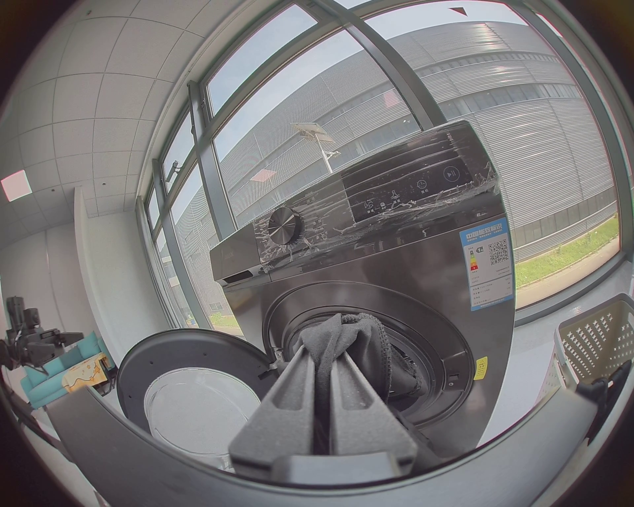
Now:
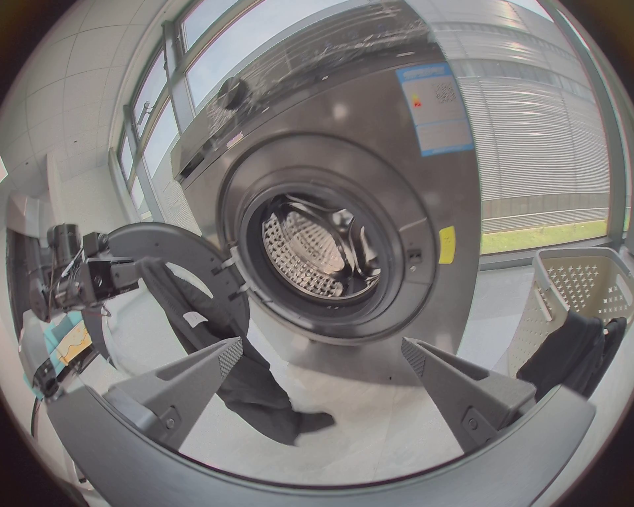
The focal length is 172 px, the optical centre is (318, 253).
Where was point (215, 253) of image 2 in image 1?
[261, 360]
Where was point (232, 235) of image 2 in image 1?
[278, 343]
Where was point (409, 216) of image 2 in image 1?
[452, 349]
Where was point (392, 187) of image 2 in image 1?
[441, 332]
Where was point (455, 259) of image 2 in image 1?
[486, 375]
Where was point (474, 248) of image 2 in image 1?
[502, 365]
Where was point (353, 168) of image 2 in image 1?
[408, 317]
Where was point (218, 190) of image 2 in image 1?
[266, 307]
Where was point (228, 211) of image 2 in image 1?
[276, 325]
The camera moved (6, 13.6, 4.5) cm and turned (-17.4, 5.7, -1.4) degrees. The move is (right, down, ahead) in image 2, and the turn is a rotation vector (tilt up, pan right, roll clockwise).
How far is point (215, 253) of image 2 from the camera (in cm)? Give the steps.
Same point in image 1: (261, 360)
Lens distortion: too large to triangulate
Estimated depth ≈ 36.5 cm
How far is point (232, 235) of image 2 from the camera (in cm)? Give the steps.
Same point in image 1: (278, 343)
Lens distortion: too large to triangulate
Estimated depth ≈ 37.5 cm
